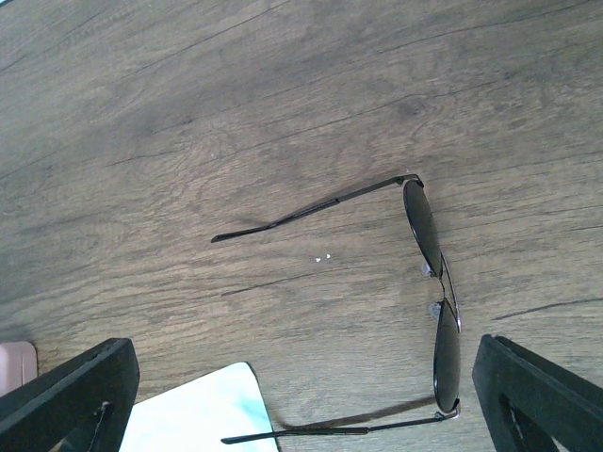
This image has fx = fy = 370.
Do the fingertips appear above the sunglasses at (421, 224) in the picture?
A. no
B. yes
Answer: A
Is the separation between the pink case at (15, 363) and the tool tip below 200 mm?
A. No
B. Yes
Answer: A
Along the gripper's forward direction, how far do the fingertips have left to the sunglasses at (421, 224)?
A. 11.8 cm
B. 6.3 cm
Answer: A
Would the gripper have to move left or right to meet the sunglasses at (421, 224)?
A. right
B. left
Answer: A
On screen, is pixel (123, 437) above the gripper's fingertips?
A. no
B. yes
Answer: A
